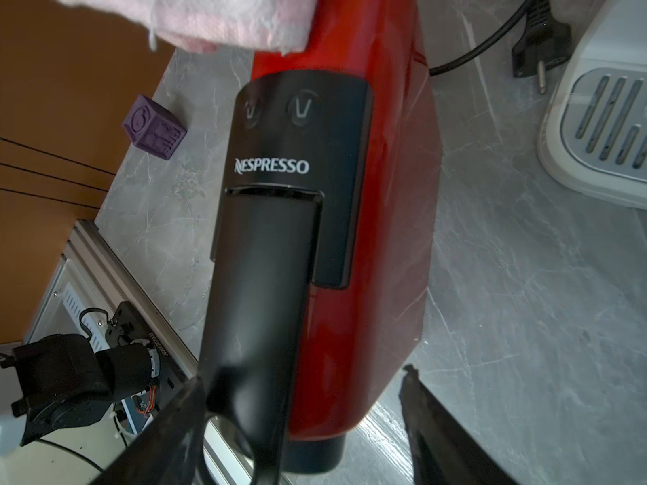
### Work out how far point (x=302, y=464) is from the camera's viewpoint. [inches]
4.0 in.

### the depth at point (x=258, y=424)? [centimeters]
9.0 cm.

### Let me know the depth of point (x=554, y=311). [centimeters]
23.3 cm.

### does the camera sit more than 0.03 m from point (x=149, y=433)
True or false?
True.

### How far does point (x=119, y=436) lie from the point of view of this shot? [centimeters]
39.3 cm.

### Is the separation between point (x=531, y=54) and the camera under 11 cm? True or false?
False.

